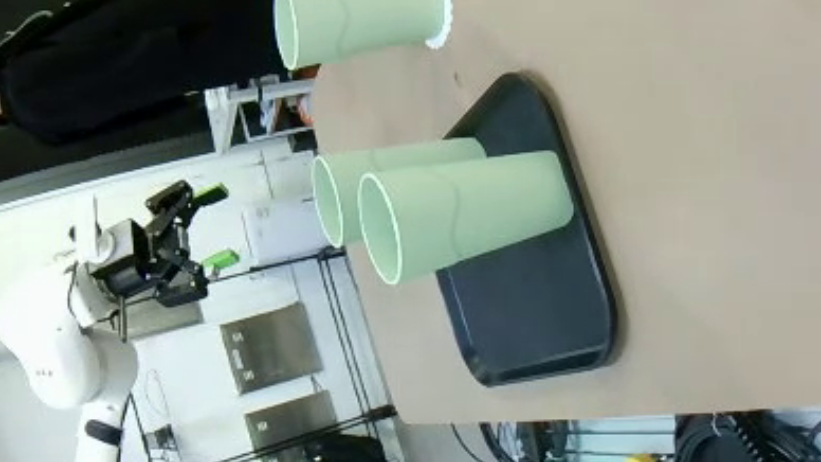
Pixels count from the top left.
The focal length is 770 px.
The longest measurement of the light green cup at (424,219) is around 6.6 inches.
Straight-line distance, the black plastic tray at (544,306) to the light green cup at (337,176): 8.8 inches.
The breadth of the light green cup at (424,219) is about 2.7 inches.
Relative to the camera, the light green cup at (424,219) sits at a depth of 21.4 inches.
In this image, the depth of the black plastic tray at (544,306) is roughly 27.9 inches.
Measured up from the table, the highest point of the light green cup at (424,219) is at 6.3 inches.
